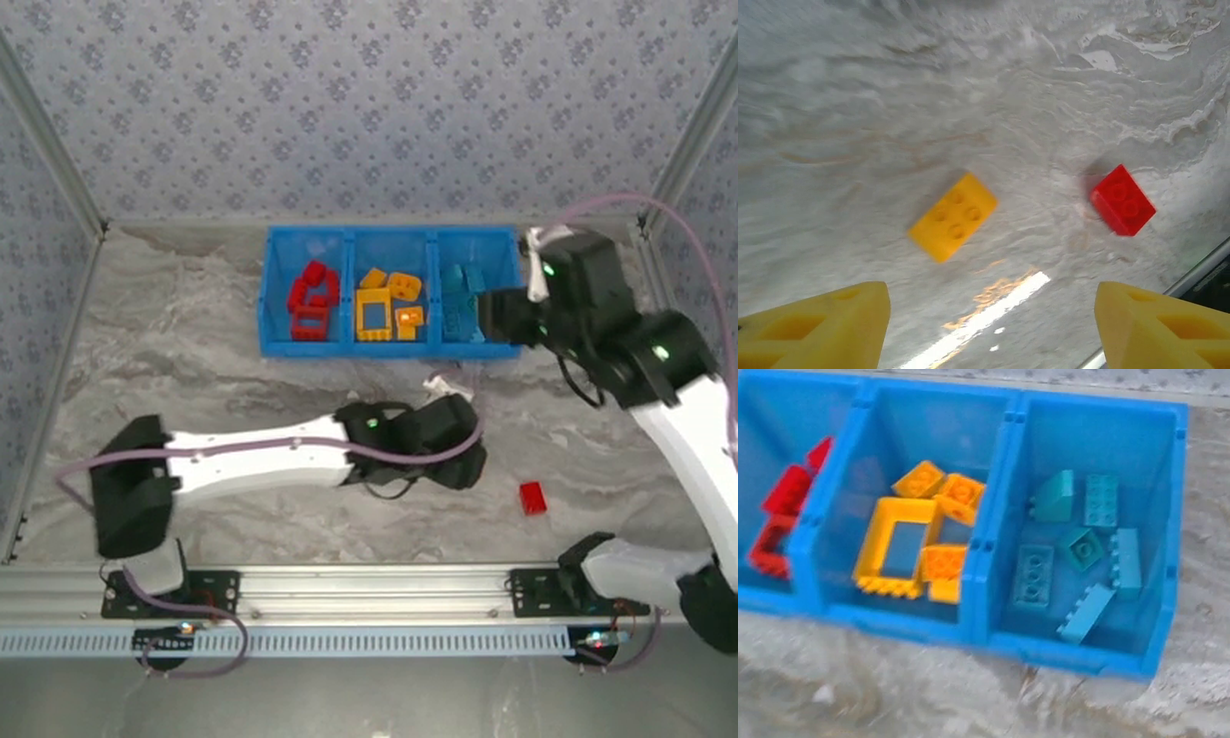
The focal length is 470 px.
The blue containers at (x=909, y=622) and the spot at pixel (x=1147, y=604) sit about 0.21 m from each other.
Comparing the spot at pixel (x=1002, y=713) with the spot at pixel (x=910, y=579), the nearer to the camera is the spot at pixel (x=1002, y=713).
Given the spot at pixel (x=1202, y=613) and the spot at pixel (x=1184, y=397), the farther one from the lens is the spot at pixel (x=1184, y=397).
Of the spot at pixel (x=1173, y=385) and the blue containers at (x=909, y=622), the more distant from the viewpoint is the spot at pixel (x=1173, y=385).
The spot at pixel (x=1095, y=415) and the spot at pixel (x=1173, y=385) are 0.22 m apart.
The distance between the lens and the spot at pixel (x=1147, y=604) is 0.40 m.
